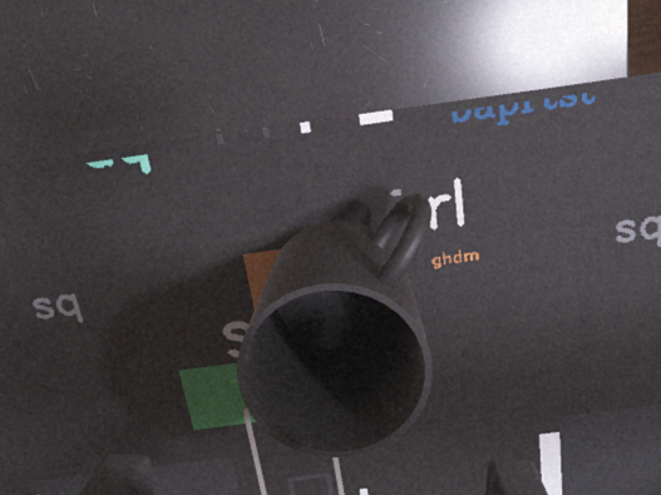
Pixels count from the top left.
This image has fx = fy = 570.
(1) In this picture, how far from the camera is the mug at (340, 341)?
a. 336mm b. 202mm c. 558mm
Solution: a. 336mm
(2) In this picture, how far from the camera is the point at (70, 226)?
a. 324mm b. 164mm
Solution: a. 324mm
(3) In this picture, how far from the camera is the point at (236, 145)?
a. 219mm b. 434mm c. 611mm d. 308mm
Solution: d. 308mm
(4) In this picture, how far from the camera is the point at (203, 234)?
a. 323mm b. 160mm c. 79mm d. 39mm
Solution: a. 323mm
